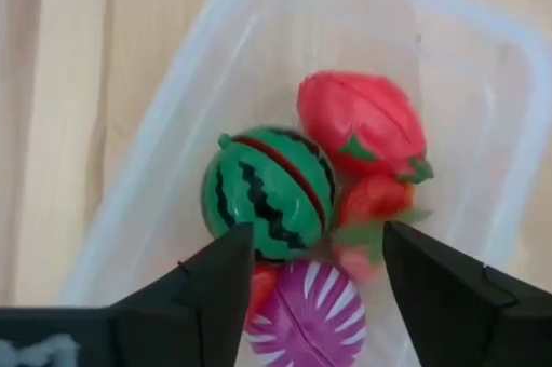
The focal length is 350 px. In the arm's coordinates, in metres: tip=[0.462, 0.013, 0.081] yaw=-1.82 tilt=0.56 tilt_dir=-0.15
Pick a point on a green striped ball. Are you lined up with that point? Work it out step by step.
Green striped ball: pixel (267, 190)
Where the gripper would land: (315, 237)
Error right in the image ≈ -0.019 m
Error up in the image ≈ 0.018 m
Image right, in the arm's axes = (cos(yaw), sin(yaw)) = (cos(-1.82), sin(-1.82)) = (-0.247, -0.969)
Image up, in the arm's axes = (-sin(yaw), cos(yaw)) = (0.969, -0.247)
Move = error right × image right + error up × image up = -0.019 × (-0.247, -0.969) + 0.018 × (0.969, -0.247) = (0.022, 0.014) m
Target = tip + move = (0.462, 0.013) + (0.022, 0.014) = (0.484, 0.027) m
Distance to move = √(0.022² + 0.014²) = 0.026 m
Lined up (within 0.02 m)? 0.026 ≥ 0.02, so no
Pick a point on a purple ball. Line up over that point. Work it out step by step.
Purple ball: pixel (310, 308)
Where the gripper would land: (315, 237)
Error right in the image ≈ -0.002 m
Error up in the image ≈ -0.028 m
Image right, in the arm's axes = (cos(yaw), sin(yaw)) = (cos(-1.82), sin(-1.82)) = (-0.247, -0.969)
Image up, in the arm's axes = (-sin(yaw), cos(yaw)) = (0.969, -0.247)
Move = error right × image right + error up × image up = -0.002 × (-0.247, -0.969) + (-0.028) × (0.969, -0.247) = (-0.027, 0.009) m
Target = tip + move = (0.462, 0.013) + (-0.027, 0.009) = (0.435, 0.022) m
Distance to move = √((-0.027)² + 0.009²) = 0.028 m
Lined up to begin with (within 0.02 m)? 0.028 ≥ 0.02, so no
